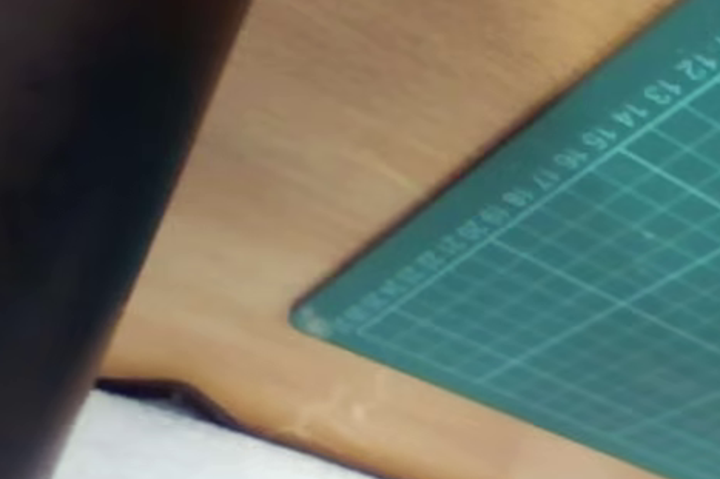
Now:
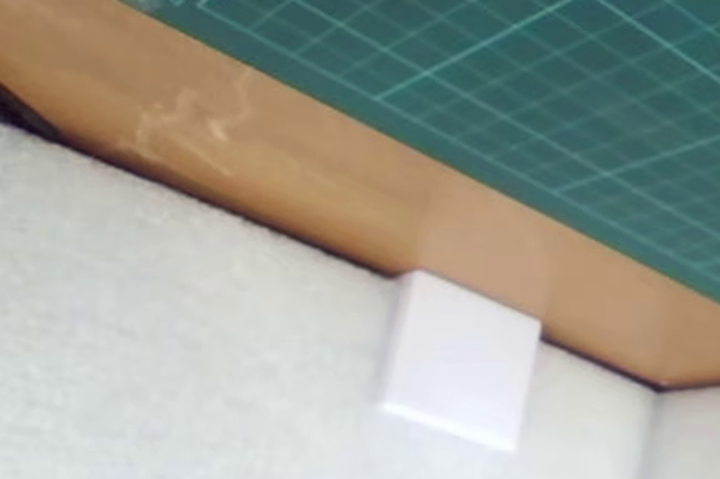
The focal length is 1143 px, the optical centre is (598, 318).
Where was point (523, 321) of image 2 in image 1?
out of view
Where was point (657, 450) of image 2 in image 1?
out of view
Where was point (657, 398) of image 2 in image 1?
out of view
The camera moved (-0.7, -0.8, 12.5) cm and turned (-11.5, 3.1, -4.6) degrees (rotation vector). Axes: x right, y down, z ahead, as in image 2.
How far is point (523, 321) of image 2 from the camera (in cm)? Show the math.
Match in image 1: out of view, so can't triangulate
Estimated depth ≈ 54.0 cm
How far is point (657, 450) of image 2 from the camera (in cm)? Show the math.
Match in image 1: out of view, so can't triangulate
Estimated depth ≈ 59.9 cm
